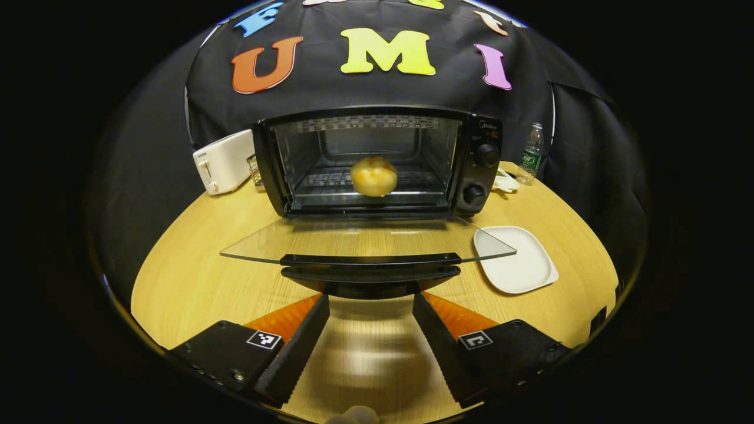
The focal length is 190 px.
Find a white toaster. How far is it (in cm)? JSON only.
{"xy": [221, 158], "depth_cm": 30.9}
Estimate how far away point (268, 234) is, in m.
0.272
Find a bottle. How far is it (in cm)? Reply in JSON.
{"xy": [530, 174], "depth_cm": 37.1}
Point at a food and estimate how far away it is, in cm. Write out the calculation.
Position in the image: (373, 171)
Edge pixels: (351, 176), (397, 176)
Apparent span = 397 − 351 = 46 px
Actual span ≈ 6.0 cm
Depth = focal length × actual span / apparent span = 190 × 6.0 / 46 = 24.8 cm
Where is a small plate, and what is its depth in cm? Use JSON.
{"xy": [522, 271], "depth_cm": 19.1}
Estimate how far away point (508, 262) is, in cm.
20.8
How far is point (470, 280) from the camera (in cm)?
19.7
